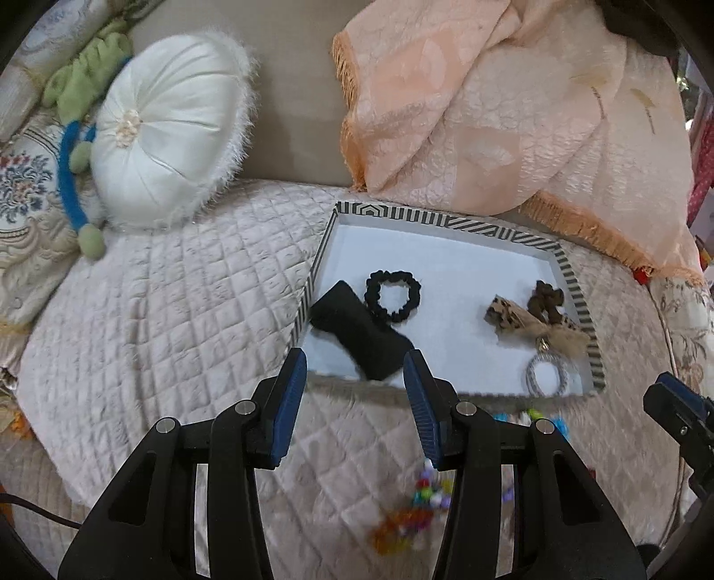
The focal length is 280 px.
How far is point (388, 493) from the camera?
0.571ft

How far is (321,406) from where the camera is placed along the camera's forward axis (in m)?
0.222

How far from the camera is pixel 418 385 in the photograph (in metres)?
0.093

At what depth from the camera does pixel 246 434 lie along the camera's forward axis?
68mm

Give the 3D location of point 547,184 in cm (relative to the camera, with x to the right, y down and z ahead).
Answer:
(28.7, -16.1, 31.0)

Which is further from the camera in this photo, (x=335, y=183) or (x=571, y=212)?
(x=335, y=183)

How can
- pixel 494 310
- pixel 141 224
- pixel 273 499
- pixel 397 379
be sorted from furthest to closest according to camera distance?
pixel 141 224
pixel 494 310
pixel 397 379
pixel 273 499

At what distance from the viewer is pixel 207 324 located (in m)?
0.270

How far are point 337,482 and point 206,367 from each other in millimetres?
163

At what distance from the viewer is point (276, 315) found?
0.281m

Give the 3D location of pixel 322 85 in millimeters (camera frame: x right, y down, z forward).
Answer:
(-49, -330, 348)

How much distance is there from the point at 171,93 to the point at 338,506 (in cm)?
53.6

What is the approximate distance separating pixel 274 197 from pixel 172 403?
34.7 cm

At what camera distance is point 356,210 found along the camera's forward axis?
34.5cm

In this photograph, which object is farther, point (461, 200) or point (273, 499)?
point (461, 200)

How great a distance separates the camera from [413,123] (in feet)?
1.049

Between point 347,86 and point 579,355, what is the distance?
1.539 feet
